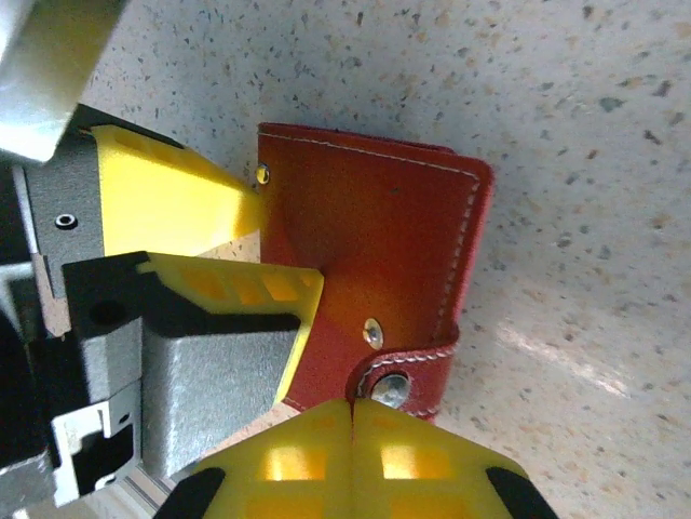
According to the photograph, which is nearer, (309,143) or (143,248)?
(309,143)

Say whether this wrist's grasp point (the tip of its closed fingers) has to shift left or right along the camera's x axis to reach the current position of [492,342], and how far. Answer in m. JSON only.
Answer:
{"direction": "right", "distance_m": 0.044}

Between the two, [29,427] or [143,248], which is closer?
[29,427]

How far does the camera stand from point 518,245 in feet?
0.39

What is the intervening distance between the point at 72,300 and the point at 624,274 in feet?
0.41

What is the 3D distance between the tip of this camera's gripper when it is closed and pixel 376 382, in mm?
10

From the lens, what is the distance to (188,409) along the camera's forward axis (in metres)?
0.10

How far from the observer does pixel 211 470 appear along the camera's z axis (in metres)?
0.06

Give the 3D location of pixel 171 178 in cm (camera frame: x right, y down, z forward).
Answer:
(-5.6, -2.7, 13.4)

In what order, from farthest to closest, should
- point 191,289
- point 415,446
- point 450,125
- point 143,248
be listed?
1. point 143,248
2. point 450,125
3. point 191,289
4. point 415,446

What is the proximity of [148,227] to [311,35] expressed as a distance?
8.2cm

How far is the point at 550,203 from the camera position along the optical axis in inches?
4.34

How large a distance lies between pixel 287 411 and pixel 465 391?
3.44 inches

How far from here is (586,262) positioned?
110 mm

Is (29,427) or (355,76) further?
(355,76)

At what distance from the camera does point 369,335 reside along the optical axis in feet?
0.41

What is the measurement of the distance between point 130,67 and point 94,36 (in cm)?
13.6

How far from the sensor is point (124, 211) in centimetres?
13.3

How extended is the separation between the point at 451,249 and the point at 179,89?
13.4 centimetres

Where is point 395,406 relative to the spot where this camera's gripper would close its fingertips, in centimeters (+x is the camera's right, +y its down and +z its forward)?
(1.1, 0.0, 1.1)

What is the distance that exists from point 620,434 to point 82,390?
0.14 metres

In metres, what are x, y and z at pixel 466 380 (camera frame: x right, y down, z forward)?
(0.039, 0.038, 0.139)

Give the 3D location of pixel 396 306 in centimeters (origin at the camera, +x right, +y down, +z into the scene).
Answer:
(1.3, 1.2, 11.5)

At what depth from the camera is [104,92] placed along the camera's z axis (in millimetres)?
197

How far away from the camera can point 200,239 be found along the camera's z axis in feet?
0.51

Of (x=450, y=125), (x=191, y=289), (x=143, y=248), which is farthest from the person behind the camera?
(x=143, y=248)

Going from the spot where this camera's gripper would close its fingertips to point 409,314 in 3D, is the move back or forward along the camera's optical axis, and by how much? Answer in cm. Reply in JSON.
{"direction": "forward", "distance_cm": 2.0}
